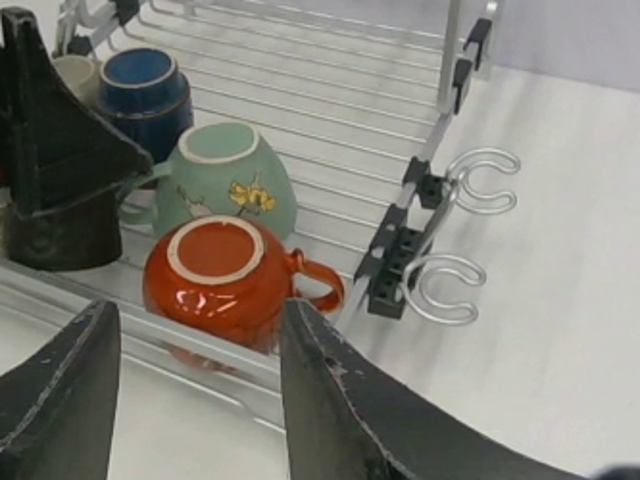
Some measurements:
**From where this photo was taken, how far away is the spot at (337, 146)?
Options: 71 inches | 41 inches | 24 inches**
24 inches

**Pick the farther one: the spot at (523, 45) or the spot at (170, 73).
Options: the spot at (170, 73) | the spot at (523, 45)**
the spot at (523, 45)

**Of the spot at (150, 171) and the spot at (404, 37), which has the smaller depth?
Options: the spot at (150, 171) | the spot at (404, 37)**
the spot at (150, 171)

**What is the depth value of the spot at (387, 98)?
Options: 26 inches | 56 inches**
26 inches

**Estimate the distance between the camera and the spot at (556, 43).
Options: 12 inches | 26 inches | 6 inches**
26 inches

